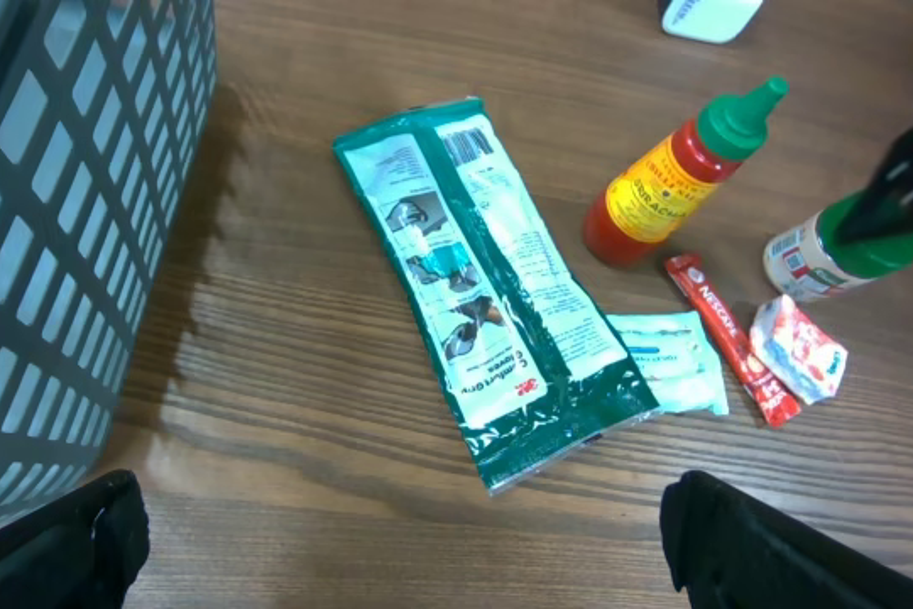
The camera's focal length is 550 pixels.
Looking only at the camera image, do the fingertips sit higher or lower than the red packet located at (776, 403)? lower
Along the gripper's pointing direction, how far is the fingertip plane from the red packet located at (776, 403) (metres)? 0.281 metres
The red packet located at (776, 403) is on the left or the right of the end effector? right
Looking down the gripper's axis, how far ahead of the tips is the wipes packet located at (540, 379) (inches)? 9.6 inches
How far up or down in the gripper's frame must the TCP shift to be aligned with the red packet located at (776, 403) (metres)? down by 0.186 metres
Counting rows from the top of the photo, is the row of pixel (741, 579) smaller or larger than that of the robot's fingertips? larger
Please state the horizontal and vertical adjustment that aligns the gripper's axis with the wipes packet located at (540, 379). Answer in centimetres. right by 8.7 centimetres and down by 13.9 centimetres
